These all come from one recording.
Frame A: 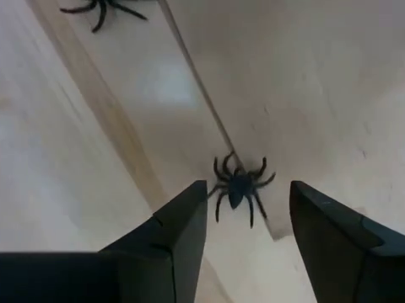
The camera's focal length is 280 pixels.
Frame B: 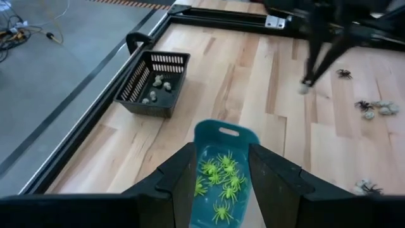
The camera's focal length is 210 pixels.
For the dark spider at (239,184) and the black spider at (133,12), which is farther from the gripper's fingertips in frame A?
The black spider.
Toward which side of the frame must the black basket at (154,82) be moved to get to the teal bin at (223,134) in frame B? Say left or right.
Right.
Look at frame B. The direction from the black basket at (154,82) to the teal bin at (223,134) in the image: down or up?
Down.
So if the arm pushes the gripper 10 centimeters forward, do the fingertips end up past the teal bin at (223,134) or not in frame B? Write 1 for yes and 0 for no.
0
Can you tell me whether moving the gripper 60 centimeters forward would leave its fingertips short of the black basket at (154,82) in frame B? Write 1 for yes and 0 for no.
0
